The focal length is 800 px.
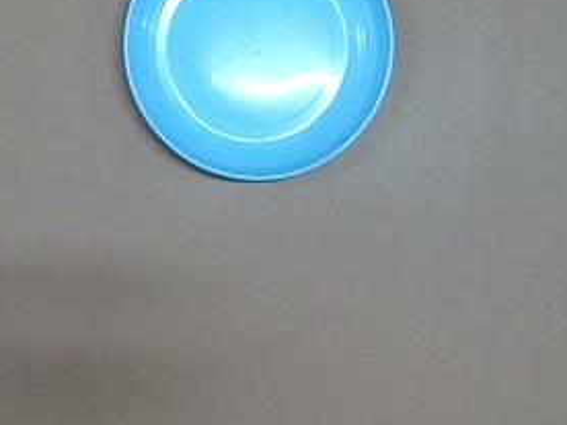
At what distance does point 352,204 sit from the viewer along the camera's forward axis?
2.032ft

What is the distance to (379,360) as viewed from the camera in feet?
2.06

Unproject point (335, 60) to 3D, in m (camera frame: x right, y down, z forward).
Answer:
(0.038, -0.115, 0.609)

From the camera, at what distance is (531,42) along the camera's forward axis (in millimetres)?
629

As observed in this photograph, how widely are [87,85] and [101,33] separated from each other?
1.60 inches

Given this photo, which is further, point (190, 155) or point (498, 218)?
point (498, 218)

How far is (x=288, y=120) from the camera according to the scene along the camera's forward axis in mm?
606

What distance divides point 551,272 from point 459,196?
0.302ft

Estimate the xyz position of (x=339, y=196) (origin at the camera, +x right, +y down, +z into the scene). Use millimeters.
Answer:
(42, -13, 618)

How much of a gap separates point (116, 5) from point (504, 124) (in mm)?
309

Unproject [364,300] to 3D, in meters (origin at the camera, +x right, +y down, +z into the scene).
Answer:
(0.061, 0.068, 0.623)

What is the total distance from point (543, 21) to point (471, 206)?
5.93 inches

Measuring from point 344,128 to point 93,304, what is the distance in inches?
9.14

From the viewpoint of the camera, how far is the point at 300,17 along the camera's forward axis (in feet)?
1.98

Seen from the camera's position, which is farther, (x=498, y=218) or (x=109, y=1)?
(x=498, y=218)

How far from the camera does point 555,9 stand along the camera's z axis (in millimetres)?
630

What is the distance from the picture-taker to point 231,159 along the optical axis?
0.59 metres

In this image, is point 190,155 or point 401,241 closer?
point 190,155

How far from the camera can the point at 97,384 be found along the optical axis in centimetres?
60.4

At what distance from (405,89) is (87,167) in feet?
0.82

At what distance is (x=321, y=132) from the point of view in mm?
604
